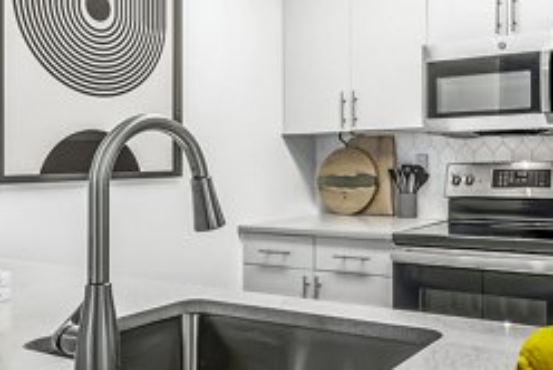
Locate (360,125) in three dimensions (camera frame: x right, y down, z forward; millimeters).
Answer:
(450, -313, 3320)

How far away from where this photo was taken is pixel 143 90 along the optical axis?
2813mm

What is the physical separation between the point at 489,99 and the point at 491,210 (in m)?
0.63

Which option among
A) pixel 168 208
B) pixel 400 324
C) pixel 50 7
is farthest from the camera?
pixel 168 208

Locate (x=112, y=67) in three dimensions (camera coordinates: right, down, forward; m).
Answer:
(-0.63, -0.47, 2.69)

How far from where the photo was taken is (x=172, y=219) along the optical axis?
2978 mm

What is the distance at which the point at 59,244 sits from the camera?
2.56 metres

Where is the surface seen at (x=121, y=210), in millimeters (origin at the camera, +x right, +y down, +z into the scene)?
(-610, 99, 2772)

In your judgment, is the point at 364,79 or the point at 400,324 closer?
the point at 400,324

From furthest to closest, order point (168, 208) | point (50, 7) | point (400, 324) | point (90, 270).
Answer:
point (168, 208)
point (50, 7)
point (400, 324)
point (90, 270)

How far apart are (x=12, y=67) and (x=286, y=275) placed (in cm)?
152

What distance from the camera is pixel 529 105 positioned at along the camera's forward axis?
260 centimetres

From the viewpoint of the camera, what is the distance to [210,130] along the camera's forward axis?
10.5 ft

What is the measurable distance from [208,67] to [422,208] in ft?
4.42

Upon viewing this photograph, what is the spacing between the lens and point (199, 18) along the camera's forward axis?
3.11 m

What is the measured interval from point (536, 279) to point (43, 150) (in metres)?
1.88

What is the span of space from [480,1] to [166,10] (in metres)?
1.44

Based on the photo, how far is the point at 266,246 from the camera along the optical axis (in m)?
3.28

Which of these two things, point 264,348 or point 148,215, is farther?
point 148,215

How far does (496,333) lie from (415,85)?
2138mm

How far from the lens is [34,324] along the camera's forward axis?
54.8 inches

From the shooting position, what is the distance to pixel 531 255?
2.34 m

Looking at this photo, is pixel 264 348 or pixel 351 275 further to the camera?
pixel 351 275
